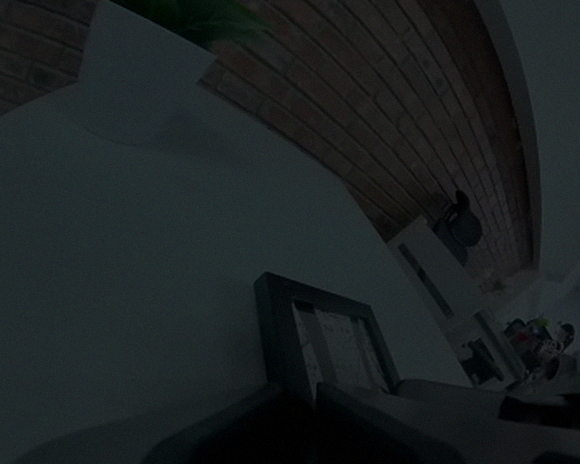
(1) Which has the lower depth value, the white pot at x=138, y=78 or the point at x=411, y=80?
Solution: white pot at x=138, y=78
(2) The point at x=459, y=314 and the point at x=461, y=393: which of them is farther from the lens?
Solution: point at x=459, y=314
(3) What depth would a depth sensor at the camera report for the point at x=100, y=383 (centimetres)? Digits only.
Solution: 7.2
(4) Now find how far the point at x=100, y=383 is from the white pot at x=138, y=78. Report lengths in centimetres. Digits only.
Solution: 18.8
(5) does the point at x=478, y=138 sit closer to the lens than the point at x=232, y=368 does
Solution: no
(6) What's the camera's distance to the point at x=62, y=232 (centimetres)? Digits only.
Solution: 10.4
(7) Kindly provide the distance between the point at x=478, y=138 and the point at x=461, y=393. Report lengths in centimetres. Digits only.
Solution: 110.1
